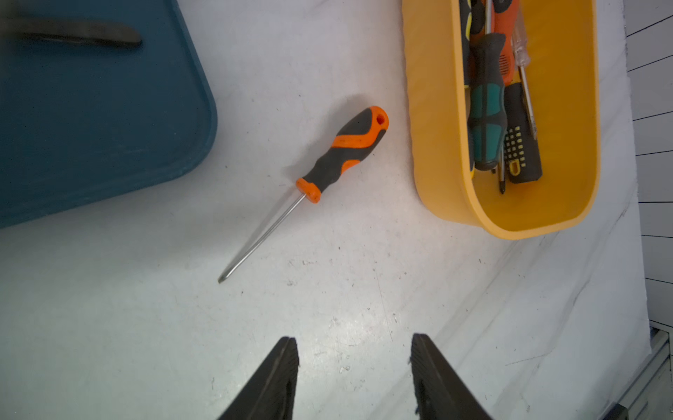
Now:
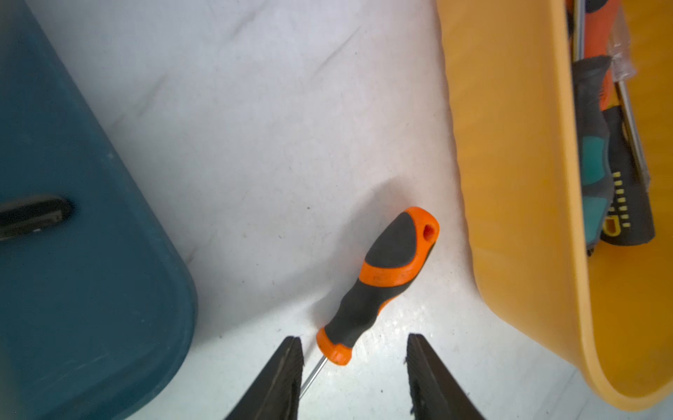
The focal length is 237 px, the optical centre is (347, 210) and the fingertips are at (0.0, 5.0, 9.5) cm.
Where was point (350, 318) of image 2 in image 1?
[321, 167]
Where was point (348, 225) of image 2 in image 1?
[326, 117]
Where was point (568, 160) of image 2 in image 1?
[457, 58]
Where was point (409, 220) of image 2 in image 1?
[369, 111]
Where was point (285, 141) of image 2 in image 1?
[288, 45]
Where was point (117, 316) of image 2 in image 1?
[158, 125]
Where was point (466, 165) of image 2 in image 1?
[412, 91]
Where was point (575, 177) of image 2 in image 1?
[460, 69]
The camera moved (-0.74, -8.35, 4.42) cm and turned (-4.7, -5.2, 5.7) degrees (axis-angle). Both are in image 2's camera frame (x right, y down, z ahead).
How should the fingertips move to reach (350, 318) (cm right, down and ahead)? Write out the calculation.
In image 1: (321, 167)
Lens distortion: small
Corrected for the turn = (321, 167) rotated by (4.7, 5.2, -5.7) degrees = (337, 149)
Parallax in y = 149 − 318 = -169 px
Pixels from centre = 149 − 210 = -61 px
Depth = (focal length × move down − pixels from centre × move ahead) / parallax = (237 × (-8.35) − (-61) × 4.42) / (-169) = (-1978.95 − (-269.62)) / (-169) = -1709.33 / (-169) = 10.1 cm
Right of the camera ≈ 0.1 cm
Down from the camera ≈ 4.3 cm
From the fingertips = (right, down, depth) − fingertips = (0.1, 4.3, 10.1) − (0.0, 5.0, 9.5) = (0.1, -0.7, 0.6) cm
Would the fingertips close on that exact spot? maybe
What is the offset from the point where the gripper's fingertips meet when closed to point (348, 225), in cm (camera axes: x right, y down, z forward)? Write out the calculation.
In image 1: (326, 117)
Lens distortion: small
Corrected for the turn = (326, 117) rotated by (4.7, 5.2, -5.7) degrees = (337, 96)
Parallax in y = 96 − 225 = -129 px
Pixels from centre = 96 − 210 = -114 px
Depth = (focal length × move down − pixels from centre × move ahead) / parallax = (237 × (-8.35) − (-114) × 4.42) / (-129) = (-1978.95 − (-503.88)) / (-129) = -1475.07 / (-129) = 11.4 cm
Right of the camera = (x − centre x) × depth / focal length = (348 − 347) × 11.4 / 237 = 0.0 cm
Down from the camera = (y − centre y) × depth / focal length = (225 − 210) × 11.4 / 237 = 0.7 cm
From the fingertips = (right, down, depth) − fingertips = (0.0, 0.7, 11.4) − (0.0, 5.0, 9.5) = (0.0, -4.3, 1.9) cm
Would the fingertips close on that exact spot? no
